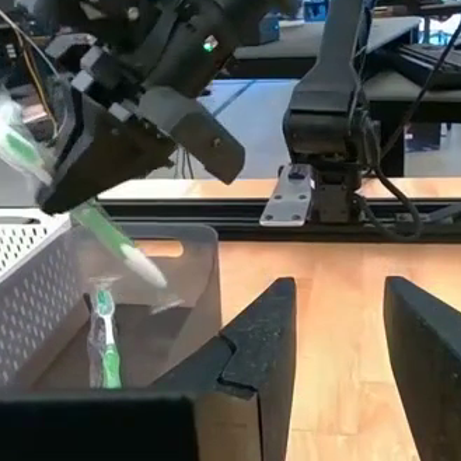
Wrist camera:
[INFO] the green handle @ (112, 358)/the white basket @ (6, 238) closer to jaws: the green handle
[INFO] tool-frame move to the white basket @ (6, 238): left: 11.2 inches, down: 4.4 inches and forward: 11.6 inches
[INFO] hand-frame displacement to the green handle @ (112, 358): left: 5.7 inches, down: 6.3 inches and forward: 7.1 inches
